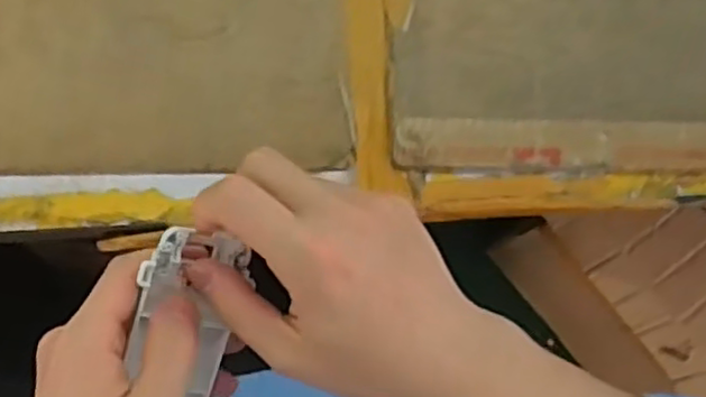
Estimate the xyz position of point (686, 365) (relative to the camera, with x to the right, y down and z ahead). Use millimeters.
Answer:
(390, 202, 937)

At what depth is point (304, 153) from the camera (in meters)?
0.452

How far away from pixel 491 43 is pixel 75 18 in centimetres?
25.1

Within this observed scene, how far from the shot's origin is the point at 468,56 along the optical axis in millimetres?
483

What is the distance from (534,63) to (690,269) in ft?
1.861

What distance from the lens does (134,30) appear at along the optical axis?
0.448 m

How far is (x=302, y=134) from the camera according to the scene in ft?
1.482

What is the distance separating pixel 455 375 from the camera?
304 mm

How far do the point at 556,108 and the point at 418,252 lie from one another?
8.23 inches

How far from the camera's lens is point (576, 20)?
499mm

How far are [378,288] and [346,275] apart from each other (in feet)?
0.047

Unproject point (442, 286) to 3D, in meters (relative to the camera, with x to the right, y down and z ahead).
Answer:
(0.036, 0.037, 0.318)

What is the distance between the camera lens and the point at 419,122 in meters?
0.465

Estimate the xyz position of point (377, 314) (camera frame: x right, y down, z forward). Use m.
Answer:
(0.008, 0.045, 0.291)

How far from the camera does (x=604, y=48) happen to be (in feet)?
1.632

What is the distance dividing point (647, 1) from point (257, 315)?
1.106ft

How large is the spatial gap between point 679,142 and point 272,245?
0.314 meters

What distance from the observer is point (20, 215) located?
1.386ft
